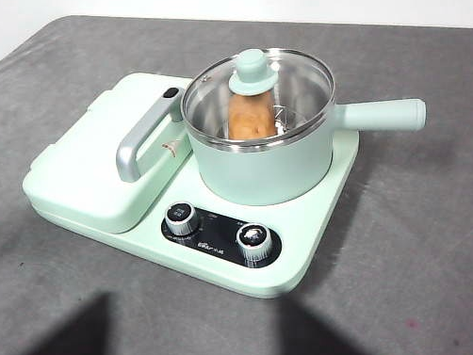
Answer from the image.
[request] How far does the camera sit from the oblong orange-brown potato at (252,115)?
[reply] 429 millimeters.
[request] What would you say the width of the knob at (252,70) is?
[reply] 43 millimeters.
